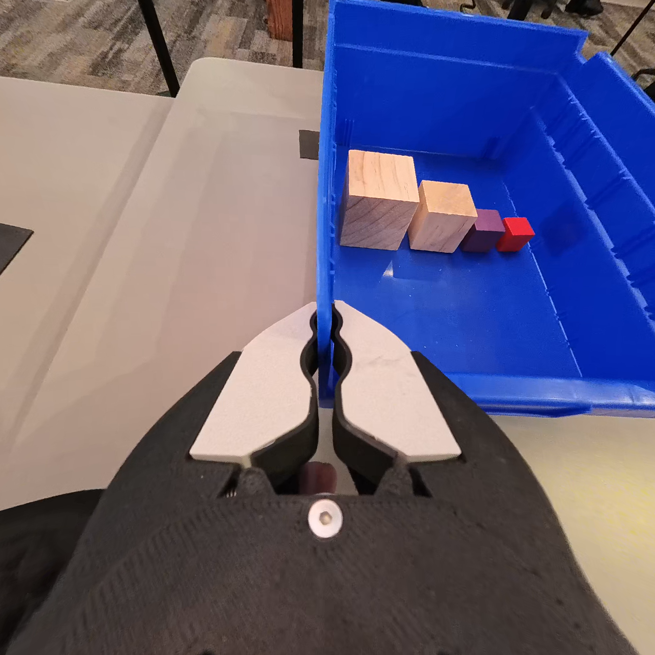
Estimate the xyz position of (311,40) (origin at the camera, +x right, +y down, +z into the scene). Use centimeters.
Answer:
(-11.6, -205.2, 196.2)

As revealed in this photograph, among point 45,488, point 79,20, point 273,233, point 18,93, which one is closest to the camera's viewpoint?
point 45,488

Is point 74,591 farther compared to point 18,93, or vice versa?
point 18,93

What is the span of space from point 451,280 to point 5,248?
0.402 meters

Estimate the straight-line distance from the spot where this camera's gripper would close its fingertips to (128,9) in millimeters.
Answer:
3097

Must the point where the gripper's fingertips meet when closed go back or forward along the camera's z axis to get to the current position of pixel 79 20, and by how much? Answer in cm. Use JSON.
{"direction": "forward", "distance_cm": 160.6}

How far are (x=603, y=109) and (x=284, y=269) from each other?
0.262 metres

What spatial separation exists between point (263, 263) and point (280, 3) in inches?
100.25

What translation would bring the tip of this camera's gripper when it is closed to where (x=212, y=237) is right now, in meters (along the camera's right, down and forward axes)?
(-0.096, -0.064, 0.085)

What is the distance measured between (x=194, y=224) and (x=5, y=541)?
0.211 metres

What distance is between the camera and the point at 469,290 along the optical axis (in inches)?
8.84

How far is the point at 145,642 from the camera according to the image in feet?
0.120

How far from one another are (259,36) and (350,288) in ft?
8.687

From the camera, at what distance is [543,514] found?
5.3cm

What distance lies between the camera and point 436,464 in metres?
0.062

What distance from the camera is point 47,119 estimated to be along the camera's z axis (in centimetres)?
33.5

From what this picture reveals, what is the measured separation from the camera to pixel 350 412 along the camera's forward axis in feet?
0.239

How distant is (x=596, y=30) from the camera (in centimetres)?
264.6

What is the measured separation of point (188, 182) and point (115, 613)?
0.958 ft

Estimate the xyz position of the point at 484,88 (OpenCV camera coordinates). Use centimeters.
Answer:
(14.3, -21.7, 25.0)

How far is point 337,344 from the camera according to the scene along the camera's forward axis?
0.100m

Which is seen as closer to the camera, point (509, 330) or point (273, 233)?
point (509, 330)

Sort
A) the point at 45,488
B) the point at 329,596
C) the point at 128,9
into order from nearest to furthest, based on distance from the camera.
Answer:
the point at 329,596 < the point at 45,488 < the point at 128,9

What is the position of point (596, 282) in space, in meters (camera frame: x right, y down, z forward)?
(0.191, -0.032, 0.195)

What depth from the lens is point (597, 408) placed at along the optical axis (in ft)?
0.426

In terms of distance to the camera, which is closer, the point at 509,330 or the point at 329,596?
the point at 329,596

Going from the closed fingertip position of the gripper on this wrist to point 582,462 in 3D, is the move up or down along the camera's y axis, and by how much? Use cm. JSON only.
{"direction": "down", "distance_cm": 9.8}
